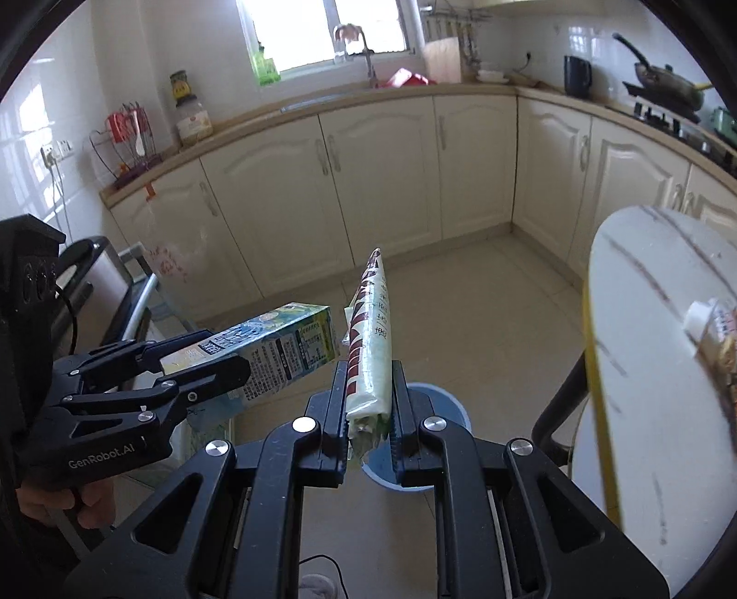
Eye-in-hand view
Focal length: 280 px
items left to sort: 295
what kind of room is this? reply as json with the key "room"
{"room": "kitchen"}
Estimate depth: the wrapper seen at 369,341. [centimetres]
10.3 cm.
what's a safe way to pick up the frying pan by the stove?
by its handle
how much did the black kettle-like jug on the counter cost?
i can't tell its price from a photo.
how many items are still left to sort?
295 items
